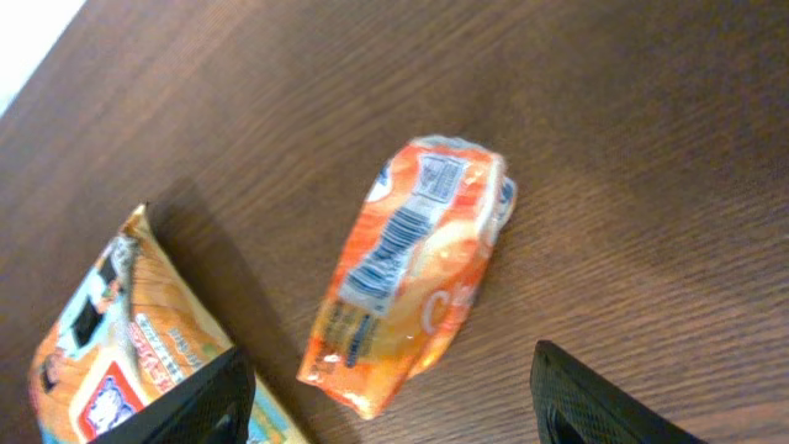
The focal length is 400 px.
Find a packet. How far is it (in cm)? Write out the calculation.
Position in the image: (437, 209)
Edges: (351, 407), (465, 141)
Size in the image = √((465 − 351)² + (407 − 141)²) = 289 px
Real size ≈ 7.4 cm
Distance = focal length × real size / size in the image = 400 × 7.4 / 289 = 10.2 cm
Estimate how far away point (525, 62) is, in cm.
13.9
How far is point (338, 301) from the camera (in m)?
0.102
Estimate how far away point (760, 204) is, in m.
0.104
